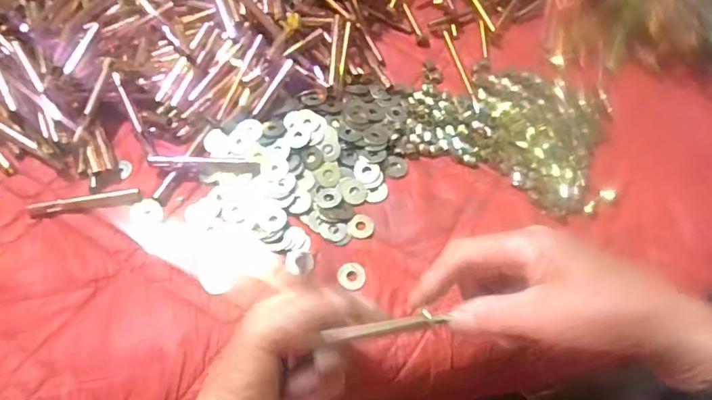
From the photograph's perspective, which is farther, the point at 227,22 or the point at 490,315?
the point at 227,22

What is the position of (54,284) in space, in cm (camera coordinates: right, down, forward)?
(-22.8, 6.4, 39.5)

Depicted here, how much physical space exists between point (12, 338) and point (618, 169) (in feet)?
1.665

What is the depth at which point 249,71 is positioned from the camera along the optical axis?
0.489 m

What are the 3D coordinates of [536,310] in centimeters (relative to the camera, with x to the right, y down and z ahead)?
(9.8, 6.0, 28.4)

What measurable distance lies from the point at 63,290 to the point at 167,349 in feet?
0.314

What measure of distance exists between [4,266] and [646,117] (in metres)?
0.569

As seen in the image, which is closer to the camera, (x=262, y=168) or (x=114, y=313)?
(x=114, y=313)

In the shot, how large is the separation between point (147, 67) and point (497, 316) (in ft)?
1.235

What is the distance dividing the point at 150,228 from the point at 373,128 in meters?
0.207

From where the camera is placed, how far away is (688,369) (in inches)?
10.41

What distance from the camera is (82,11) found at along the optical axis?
504 millimetres

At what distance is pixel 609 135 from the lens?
0.492m

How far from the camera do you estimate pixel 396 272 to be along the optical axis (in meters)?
0.414

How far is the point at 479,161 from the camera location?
471mm

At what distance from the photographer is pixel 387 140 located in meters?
0.467

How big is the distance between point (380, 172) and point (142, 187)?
20.2 centimetres

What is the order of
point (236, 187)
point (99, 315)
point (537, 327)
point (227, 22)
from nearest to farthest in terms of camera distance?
point (537, 327), point (99, 315), point (236, 187), point (227, 22)

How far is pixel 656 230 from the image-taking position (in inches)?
17.30

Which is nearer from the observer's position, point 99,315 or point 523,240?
point 523,240

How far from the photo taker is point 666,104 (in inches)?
19.60

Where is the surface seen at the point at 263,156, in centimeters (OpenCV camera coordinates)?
(-8.0, -3.8, 45.4)

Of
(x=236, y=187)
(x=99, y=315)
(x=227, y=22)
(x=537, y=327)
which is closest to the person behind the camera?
(x=537, y=327)
